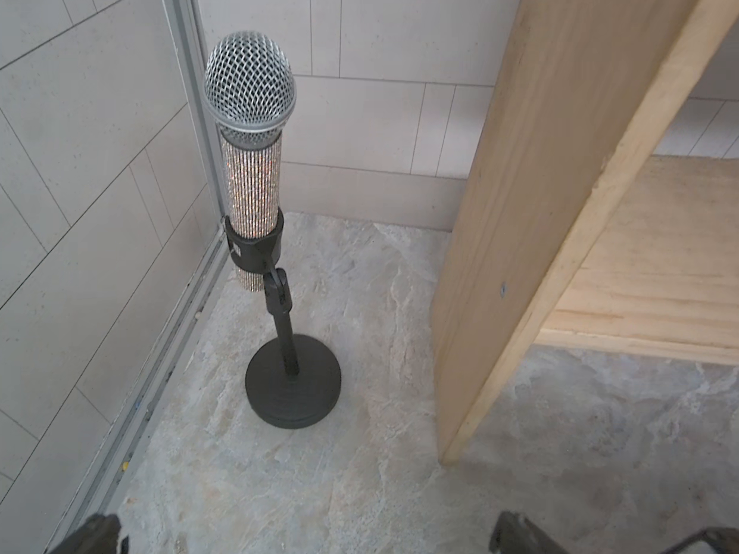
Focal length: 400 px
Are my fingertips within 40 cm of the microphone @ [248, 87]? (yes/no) yes
